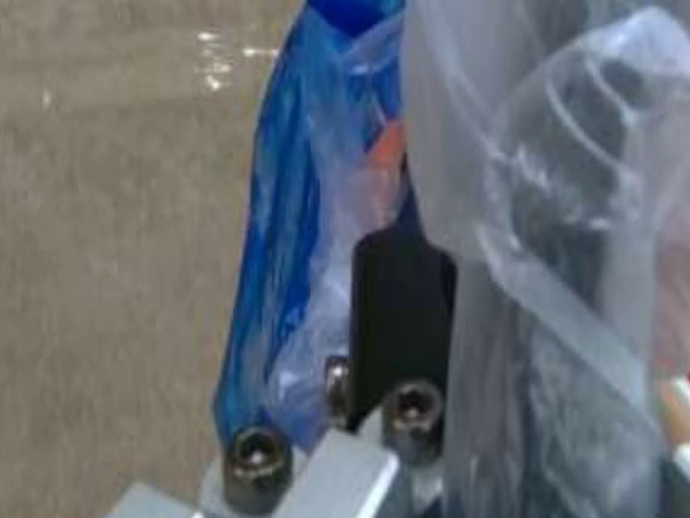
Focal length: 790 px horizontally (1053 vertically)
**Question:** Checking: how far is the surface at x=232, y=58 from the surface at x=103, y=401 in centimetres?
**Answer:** 20.4 cm

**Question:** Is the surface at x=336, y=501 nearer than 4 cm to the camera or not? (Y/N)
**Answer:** N

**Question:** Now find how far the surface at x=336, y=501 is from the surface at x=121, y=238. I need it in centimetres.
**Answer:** 43.3 cm

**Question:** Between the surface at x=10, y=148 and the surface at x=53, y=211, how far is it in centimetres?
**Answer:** 4.1 cm

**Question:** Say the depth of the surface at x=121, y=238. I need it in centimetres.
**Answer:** 49.4 cm

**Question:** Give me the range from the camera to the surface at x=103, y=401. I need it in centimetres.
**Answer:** 46.3 cm

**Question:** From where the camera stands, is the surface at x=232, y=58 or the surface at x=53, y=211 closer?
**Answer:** the surface at x=53, y=211

